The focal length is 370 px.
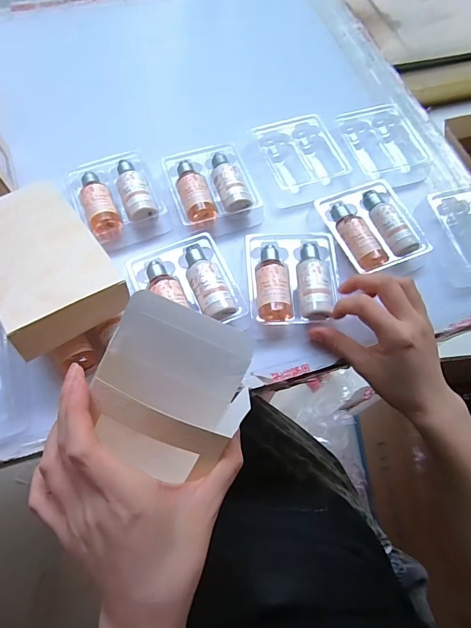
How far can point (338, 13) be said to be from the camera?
1.856 ft

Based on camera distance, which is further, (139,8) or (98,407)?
(139,8)

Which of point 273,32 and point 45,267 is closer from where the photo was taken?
point 45,267

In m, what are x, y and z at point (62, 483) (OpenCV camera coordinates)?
(-0.098, 0.096, 0.210)

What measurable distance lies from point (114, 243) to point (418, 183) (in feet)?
1.15

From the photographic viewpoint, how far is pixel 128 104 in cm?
55.6

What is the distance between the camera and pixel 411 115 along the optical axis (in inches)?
18.66

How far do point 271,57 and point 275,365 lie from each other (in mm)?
484

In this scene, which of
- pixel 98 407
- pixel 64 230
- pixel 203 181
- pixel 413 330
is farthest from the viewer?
pixel 203 181

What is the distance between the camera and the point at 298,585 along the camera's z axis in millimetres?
336

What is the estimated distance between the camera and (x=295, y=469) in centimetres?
45.3

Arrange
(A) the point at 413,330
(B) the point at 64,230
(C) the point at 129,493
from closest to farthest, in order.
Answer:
1. (C) the point at 129,493
2. (A) the point at 413,330
3. (B) the point at 64,230

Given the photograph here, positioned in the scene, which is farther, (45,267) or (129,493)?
(45,267)

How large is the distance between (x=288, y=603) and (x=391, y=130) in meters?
0.51

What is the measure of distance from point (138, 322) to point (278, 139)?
30.0cm

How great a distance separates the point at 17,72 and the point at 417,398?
63.6 cm

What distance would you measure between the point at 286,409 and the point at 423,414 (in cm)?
76.1

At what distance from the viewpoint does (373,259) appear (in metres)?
0.35

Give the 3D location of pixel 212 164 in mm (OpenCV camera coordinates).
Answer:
(-26, -164, 408)

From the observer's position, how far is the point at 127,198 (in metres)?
0.38

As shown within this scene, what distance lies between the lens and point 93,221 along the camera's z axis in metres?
0.37

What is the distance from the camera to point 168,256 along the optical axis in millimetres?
356

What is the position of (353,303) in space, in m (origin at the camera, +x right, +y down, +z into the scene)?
(0.093, -0.008, 0.294)
